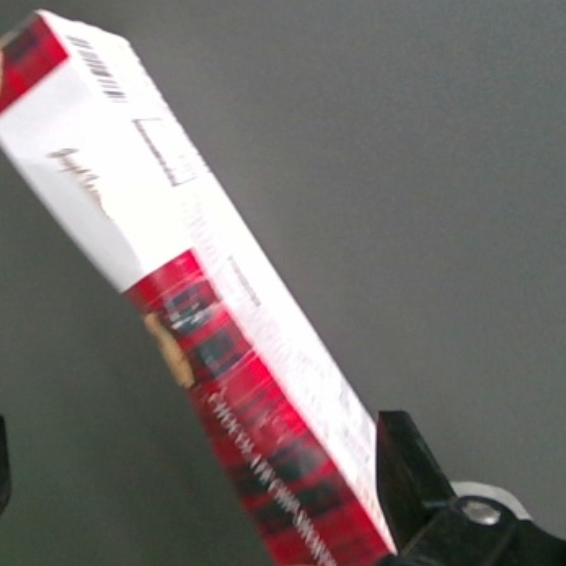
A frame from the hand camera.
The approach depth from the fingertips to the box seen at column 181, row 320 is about 3.9 cm.
